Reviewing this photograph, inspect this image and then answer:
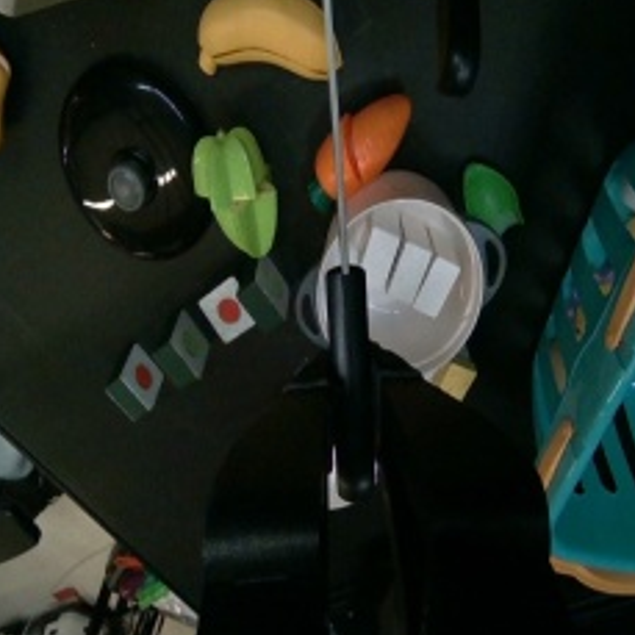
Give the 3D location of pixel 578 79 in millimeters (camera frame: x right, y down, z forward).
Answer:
(183, -126, 297)

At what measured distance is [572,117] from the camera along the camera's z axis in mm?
309

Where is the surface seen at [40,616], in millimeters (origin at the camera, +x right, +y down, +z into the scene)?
(-1452, 1176, 2306)

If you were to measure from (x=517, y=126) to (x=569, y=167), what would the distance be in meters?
0.051

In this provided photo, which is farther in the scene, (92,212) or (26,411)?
(26,411)

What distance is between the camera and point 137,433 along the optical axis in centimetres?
48.7

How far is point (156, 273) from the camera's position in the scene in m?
0.391

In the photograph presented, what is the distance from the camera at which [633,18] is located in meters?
0.278

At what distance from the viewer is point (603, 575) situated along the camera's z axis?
1.141 ft

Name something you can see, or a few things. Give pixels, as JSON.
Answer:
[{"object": "cleaver", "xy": [336, 128]}]

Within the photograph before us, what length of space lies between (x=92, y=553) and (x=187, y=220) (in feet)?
6.870

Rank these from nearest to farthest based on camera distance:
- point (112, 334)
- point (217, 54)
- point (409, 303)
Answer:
1. point (217, 54)
2. point (409, 303)
3. point (112, 334)

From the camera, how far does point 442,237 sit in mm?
338

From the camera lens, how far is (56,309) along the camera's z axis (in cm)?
41.5

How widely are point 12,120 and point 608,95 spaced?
1.452 feet

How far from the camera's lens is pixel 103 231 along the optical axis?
0.360 metres

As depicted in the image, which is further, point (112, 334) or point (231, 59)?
point (112, 334)

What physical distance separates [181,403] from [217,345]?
0.252 ft
